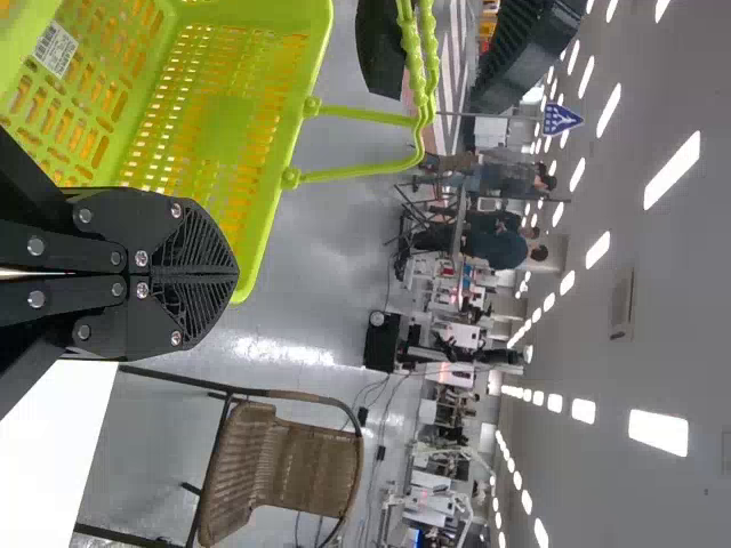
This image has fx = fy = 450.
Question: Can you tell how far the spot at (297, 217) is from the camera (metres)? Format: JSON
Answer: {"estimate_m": 2.66}

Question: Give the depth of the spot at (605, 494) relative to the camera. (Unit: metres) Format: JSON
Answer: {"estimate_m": 4.80}

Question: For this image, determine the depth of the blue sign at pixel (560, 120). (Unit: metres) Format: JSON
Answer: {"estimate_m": 5.67}

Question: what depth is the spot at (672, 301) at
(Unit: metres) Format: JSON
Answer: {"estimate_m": 3.92}

